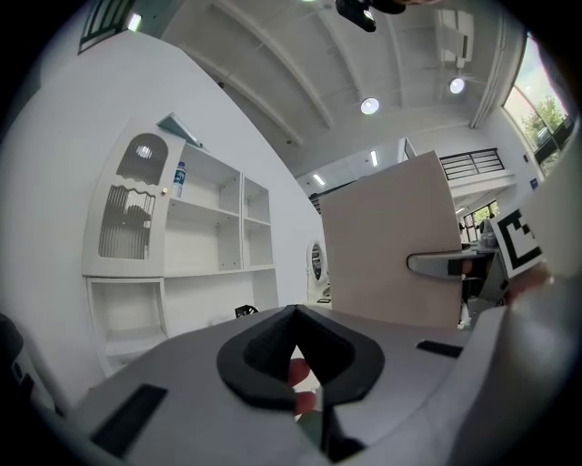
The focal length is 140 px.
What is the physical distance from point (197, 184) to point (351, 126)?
4.919 metres

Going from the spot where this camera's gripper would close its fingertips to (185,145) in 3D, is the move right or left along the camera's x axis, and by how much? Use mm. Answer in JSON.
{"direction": "left", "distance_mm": 543}

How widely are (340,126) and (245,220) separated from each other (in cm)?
476.3

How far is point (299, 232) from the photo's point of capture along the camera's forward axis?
182.5 centimetres

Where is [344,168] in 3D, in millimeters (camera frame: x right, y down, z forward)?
(2143, -2778, 5220)

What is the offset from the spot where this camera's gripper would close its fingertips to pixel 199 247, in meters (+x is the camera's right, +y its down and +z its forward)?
(-0.572, 0.019, 0.624)

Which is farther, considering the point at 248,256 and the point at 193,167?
the point at 248,256

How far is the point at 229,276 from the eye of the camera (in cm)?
88.3

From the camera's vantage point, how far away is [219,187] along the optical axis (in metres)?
0.905

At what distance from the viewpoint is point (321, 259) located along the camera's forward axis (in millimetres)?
2266

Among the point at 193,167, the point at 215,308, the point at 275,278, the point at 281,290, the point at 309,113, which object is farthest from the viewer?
the point at 309,113

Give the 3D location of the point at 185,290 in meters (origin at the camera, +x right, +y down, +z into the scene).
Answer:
(-0.593, 0.307, 0.610)

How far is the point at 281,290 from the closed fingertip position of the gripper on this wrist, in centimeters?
126.1

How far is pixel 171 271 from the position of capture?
1.854 feet

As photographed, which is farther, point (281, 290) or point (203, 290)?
point (281, 290)

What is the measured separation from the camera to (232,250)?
2.495 ft

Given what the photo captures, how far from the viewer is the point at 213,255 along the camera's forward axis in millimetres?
804

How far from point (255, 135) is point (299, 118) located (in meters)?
3.227

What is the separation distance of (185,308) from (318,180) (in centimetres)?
568.5

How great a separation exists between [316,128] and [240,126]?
3.784 m

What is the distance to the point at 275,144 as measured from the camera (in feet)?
12.696

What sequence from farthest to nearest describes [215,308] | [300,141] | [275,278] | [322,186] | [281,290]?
[322,186], [300,141], [281,290], [275,278], [215,308]

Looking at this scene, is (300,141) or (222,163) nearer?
(222,163)

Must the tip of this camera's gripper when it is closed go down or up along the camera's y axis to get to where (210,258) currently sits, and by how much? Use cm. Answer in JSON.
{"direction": "down", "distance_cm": 9.2}

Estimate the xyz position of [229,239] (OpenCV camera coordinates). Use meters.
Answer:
(-0.382, 0.029, 0.783)

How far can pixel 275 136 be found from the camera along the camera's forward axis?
3724 millimetres

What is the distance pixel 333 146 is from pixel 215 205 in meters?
4.974
